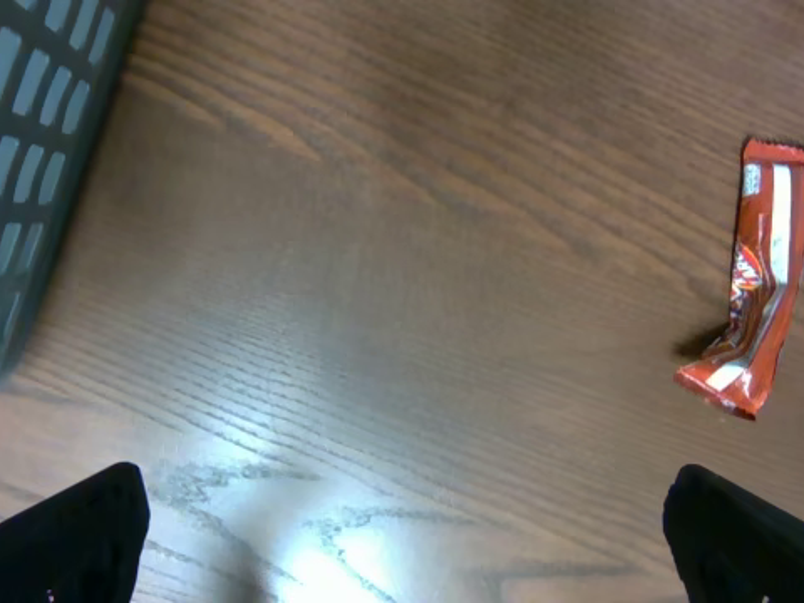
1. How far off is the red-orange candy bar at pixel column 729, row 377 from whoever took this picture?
31.9 centimeters
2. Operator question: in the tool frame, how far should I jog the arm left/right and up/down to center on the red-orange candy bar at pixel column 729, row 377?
Right by 19.2 centimeters, then down by 10.7 centimeters
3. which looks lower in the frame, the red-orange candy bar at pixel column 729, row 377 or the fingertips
The fingertips
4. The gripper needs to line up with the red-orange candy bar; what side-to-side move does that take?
Right by 19.2 centimeters
